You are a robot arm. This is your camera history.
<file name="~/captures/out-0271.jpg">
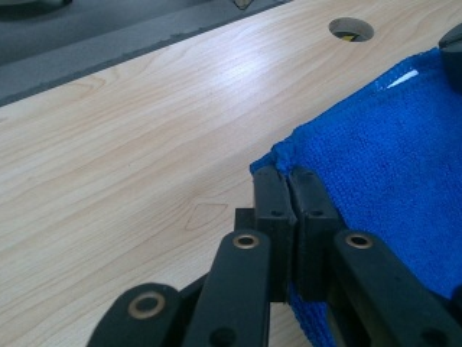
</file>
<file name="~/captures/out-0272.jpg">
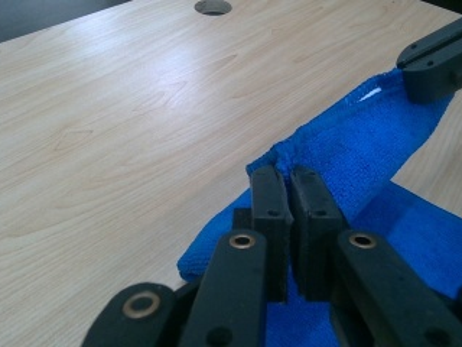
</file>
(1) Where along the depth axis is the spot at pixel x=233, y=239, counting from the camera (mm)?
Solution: 71 mm.
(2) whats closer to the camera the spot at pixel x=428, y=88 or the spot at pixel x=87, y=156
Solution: The spot at pixel x=428, y=88.
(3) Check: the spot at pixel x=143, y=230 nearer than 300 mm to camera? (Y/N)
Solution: Y.
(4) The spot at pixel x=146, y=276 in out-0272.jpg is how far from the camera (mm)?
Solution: 188 mm.
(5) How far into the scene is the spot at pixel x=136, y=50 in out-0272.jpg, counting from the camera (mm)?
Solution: 344 mm.
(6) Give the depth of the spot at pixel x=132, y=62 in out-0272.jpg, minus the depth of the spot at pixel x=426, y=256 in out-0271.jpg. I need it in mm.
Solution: 210 mm.
